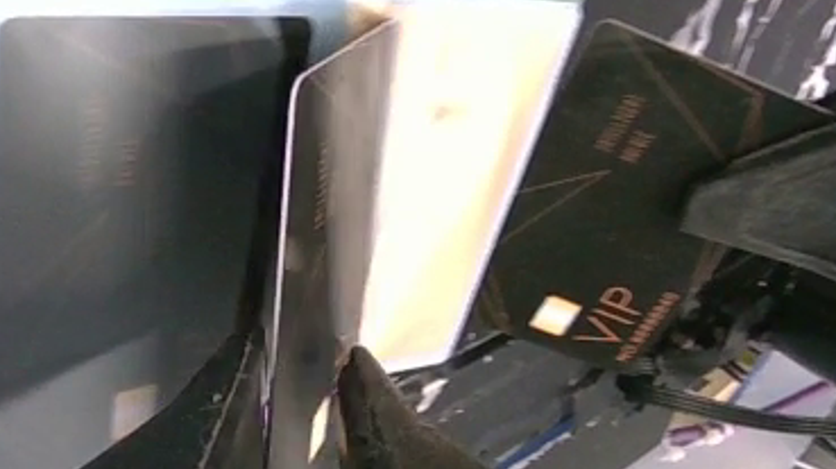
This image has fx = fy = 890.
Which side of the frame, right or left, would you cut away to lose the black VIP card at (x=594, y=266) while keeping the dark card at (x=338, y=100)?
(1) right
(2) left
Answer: 1
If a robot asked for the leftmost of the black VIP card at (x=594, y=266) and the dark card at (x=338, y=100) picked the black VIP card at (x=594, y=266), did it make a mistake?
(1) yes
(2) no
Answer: 1
